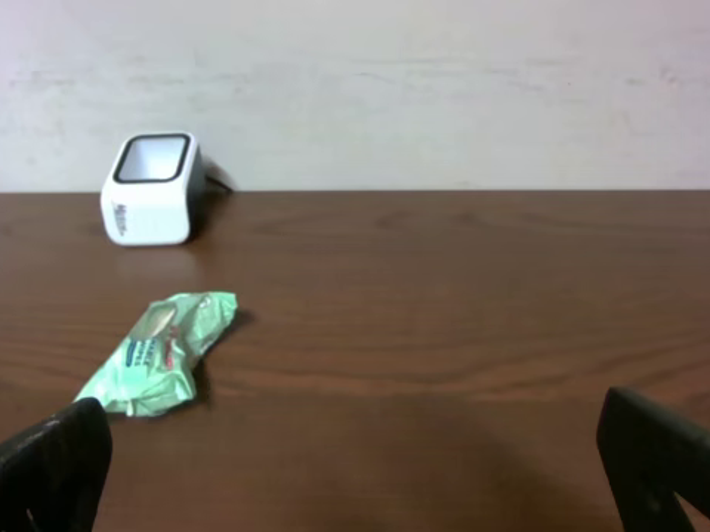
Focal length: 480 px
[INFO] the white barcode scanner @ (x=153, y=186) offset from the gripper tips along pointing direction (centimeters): 39.8
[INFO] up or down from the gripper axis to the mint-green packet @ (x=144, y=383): down
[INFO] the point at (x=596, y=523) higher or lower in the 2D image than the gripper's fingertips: lower
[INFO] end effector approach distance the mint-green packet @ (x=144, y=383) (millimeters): 162
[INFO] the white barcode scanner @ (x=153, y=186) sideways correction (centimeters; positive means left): 19.6
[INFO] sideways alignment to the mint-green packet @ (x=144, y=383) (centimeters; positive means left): 12.3
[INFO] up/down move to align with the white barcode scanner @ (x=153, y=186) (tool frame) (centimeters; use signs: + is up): -5.8
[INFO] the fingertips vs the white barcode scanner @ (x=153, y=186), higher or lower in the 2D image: lower
